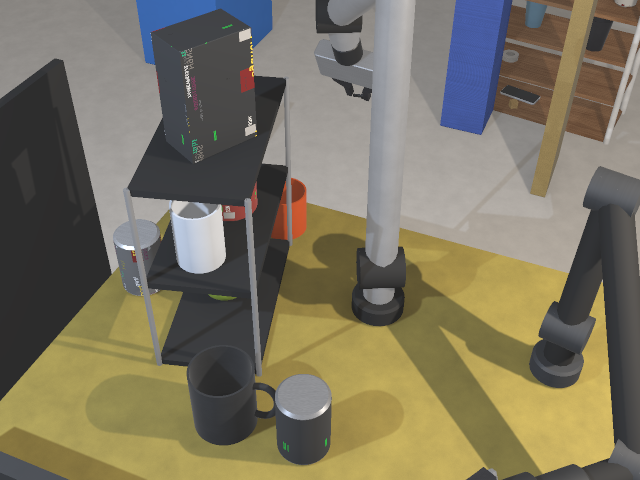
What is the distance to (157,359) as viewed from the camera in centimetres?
121.0

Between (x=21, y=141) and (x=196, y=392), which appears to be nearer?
(x=196, y=392)

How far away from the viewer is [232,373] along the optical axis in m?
1.15

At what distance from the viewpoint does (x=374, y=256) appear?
47.73 inches

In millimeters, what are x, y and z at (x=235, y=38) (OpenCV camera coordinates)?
(-102, -244, 977)

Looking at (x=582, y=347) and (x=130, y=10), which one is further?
(x=130, y=10)

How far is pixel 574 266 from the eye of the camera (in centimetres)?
109.9

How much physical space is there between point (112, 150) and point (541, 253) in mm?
1480

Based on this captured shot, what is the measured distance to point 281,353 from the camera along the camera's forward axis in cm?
124.0

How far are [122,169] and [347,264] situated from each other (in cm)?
153.6

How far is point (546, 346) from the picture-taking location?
1184 millimetres

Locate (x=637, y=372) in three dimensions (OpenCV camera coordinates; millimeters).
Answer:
(381, 159, 967)

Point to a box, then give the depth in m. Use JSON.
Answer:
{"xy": [206, 83], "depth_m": 0.985}

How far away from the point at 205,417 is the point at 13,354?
741 mm

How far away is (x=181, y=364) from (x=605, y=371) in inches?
25.20

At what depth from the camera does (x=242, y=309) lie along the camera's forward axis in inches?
50.94

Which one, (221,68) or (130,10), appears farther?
(130,10)

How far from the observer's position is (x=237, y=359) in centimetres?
112.1
